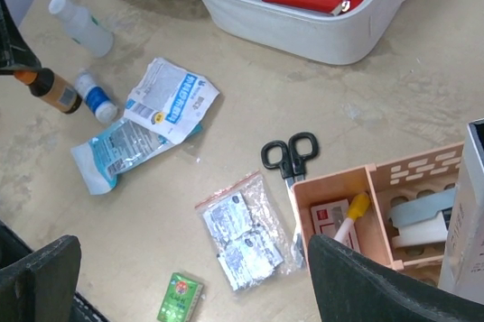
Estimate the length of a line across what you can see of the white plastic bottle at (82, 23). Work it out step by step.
Real size ≈ 4.2 cm
Edge pixels: (69, 36), (91, 15)
Size in pixels = √((91 - 69)² + (36 - 15)²) = 30 px
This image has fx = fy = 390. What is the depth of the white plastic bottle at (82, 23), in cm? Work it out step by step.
Distance = focal length · real size / size in pixels = 390 · 4.2 / 30 = 54.6 cm
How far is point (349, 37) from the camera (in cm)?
38.6
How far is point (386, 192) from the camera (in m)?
0.382
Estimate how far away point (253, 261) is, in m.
0.418
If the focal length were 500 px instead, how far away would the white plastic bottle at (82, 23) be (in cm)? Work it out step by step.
Distance = focal length · real size / size in pixels = 500 · 4.2 / 30 = 70.0 cm
